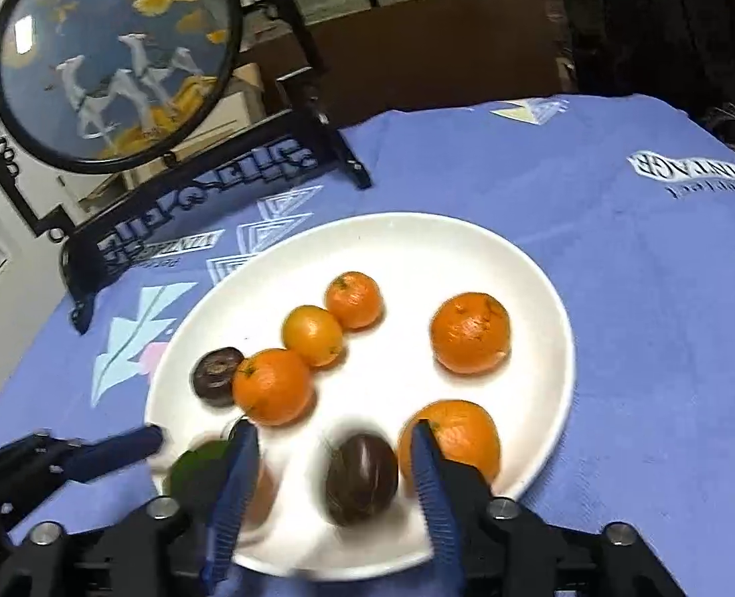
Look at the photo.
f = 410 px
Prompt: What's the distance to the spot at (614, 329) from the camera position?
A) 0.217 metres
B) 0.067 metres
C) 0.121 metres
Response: A) 0.217 metres

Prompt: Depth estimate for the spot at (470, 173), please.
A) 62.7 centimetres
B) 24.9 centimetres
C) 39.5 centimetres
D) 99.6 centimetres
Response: C) 39.5 centimetres

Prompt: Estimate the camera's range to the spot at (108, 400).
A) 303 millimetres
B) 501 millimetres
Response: A) 303 millimetres

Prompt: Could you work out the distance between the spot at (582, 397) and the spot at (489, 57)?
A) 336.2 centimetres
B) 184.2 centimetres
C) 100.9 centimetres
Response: C) 100.9 centimetres

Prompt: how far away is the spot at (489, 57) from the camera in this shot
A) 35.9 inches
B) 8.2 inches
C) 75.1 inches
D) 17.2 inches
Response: A) 35.9 inches

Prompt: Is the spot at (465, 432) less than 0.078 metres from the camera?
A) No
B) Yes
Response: A) No

